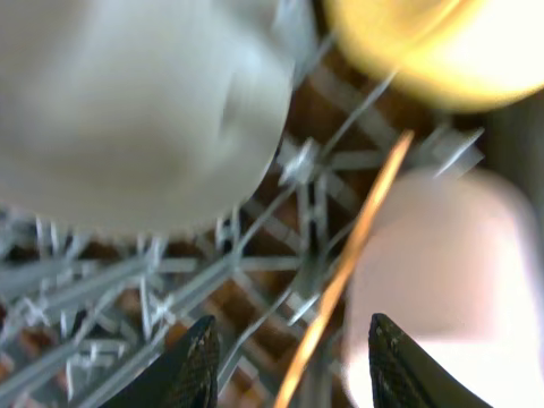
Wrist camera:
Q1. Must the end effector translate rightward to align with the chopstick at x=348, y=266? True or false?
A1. true

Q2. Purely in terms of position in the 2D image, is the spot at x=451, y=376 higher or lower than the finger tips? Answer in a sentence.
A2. The spot at x=451, y=376 is lower in the 2D image.

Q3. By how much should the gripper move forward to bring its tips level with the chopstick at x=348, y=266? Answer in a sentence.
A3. In the gripper's forward direction, the gap from the tips to the chopstick at x=348, y=266 measures 6.0 cm.

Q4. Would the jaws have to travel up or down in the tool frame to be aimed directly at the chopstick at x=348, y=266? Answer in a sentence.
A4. In the gripper's frame, the vertical direction toward the chopstick at x=348, y=266 is down.

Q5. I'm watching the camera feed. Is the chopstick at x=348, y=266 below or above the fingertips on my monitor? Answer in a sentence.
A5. In the frame, the chopstick at x=348, y=266 is above the fingertips.

